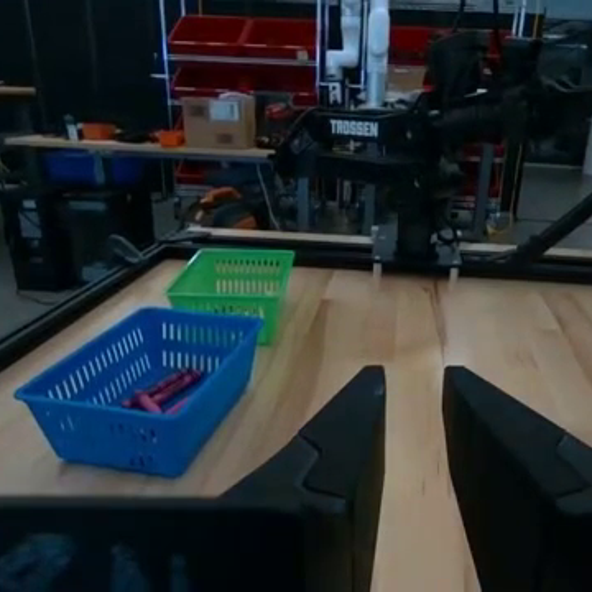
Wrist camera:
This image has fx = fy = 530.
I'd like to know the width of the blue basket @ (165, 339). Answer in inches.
5.3 in

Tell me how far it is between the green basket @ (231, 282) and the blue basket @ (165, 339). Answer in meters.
0.185 m

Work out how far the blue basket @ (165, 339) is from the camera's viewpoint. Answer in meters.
0.462 m

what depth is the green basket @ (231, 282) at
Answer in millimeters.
638 mm

